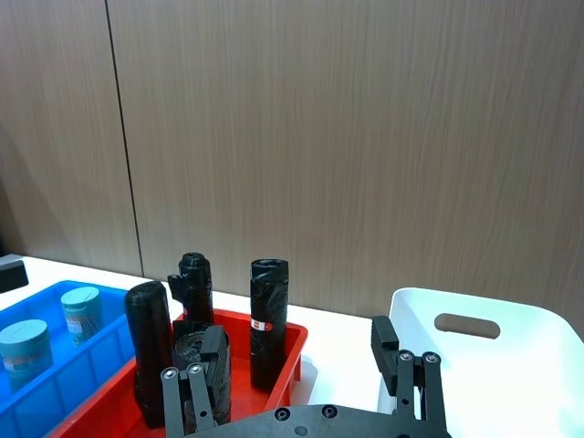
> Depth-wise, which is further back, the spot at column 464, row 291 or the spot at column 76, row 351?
The spot at column 464, row 291 is more distant.
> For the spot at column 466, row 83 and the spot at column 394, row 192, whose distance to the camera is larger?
The spot at column 394, row 192 lies farther out.
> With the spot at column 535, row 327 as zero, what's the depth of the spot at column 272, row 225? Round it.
Estimated 0.19 m.
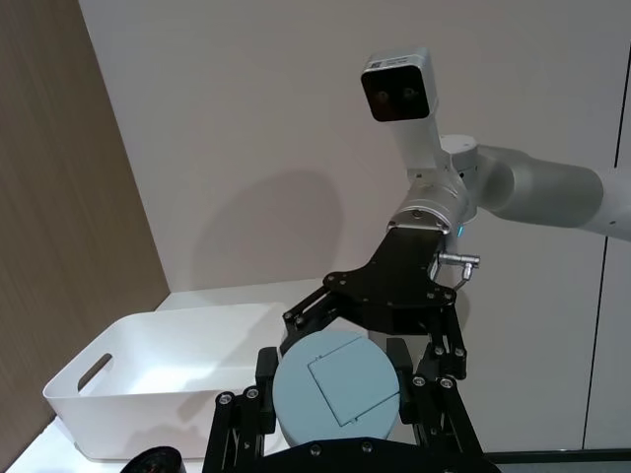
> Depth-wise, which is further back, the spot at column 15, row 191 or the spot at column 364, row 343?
The spot at column 15, row 191 is more distant.
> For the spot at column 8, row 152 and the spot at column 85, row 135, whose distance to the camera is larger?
The spot at column 85, row 135 lies farther out.
